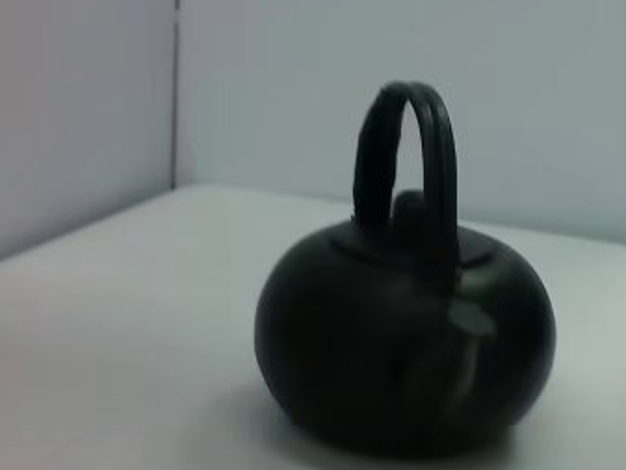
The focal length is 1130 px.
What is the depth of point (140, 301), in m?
0.66
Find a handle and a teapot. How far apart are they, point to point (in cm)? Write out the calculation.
Handle: pixel (439, 257), depth ≈ 44.5 cm
Teapot: pixel (405, 327), depth ≈ 44.3 cm
Offset across the image ≈ 3.1 cm
Depth offset = 44.5 - 44.3 = 0.2 cm
Straight-line distance = √(offset across the image² + depth offset²) = √(3.1² + 0.2²) = 3.1 cm
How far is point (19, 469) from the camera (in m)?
0.46
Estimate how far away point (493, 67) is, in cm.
85.5
